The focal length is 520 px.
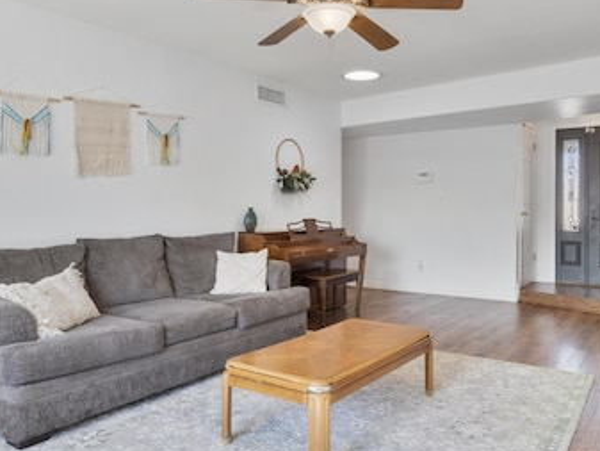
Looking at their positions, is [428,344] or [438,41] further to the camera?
[438,41]

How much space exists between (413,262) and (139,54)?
443cm

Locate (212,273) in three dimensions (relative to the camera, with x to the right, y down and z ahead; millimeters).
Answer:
(-685, 378, 4208)

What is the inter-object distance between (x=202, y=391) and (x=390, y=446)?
1307 mm

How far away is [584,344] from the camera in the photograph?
427 cm

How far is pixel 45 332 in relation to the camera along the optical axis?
9.18 feet

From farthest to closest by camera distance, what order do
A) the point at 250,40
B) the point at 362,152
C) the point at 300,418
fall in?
1. the point at 362,152
2. the point at 250,40
3. the point at 300,418

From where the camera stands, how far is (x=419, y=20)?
139 inches

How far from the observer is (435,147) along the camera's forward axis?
22.2 ft

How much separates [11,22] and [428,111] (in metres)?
3.91

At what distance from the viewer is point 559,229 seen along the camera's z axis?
6.85 metres

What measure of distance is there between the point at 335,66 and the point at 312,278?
2028mm

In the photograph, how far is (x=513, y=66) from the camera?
4.69 m

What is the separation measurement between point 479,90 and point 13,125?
409cm

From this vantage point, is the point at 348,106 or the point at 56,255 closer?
the point at 56,255

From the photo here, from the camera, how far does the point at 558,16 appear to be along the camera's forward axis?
3422mm

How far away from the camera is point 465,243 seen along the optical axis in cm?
652

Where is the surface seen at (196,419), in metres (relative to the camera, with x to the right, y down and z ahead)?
(-0.55, 1.04, 2.86)

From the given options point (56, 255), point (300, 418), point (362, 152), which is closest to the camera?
point (300, 418)

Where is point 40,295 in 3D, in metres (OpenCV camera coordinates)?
(-1.40, 0.37, 2.92)

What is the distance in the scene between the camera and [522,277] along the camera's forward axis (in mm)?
6670

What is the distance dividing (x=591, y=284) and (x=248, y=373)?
18.9 ft

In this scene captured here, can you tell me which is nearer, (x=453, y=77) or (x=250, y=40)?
(x=250, y=40)
